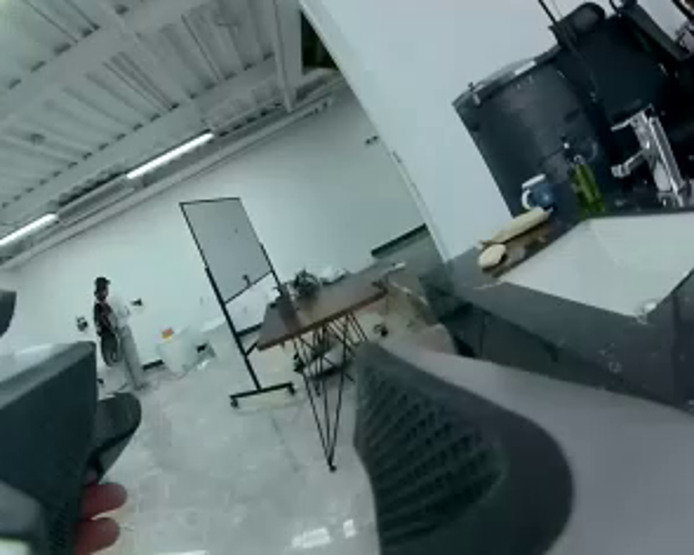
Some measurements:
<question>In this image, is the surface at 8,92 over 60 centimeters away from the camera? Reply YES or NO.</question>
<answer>YES</answer>
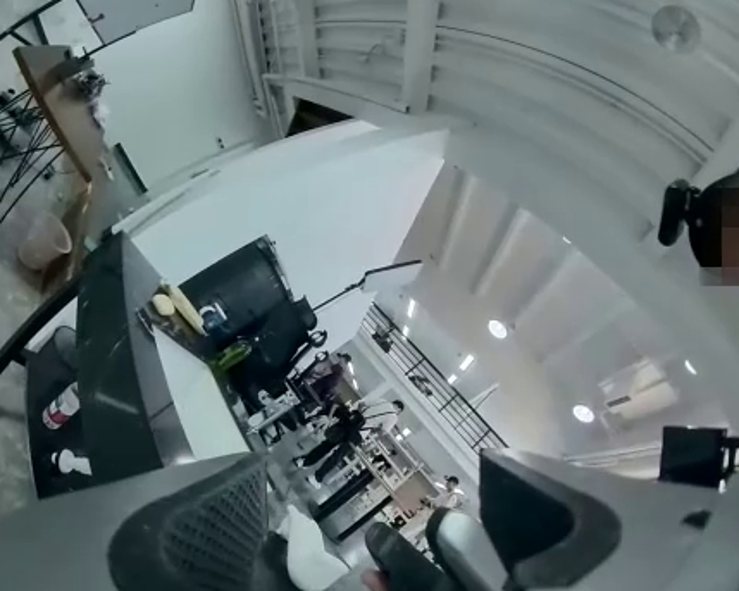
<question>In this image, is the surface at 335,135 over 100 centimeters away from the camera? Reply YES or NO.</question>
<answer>YES</answer>
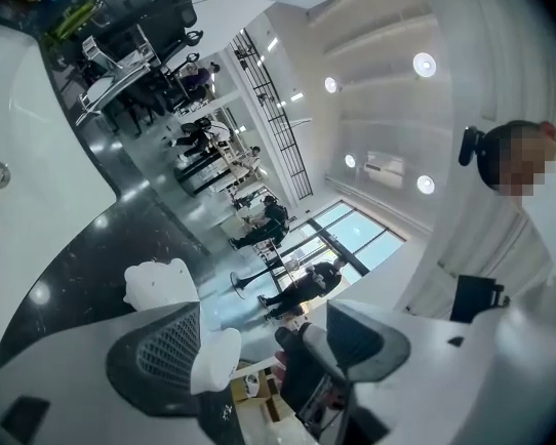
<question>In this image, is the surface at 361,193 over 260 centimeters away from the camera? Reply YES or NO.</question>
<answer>YES</answer>
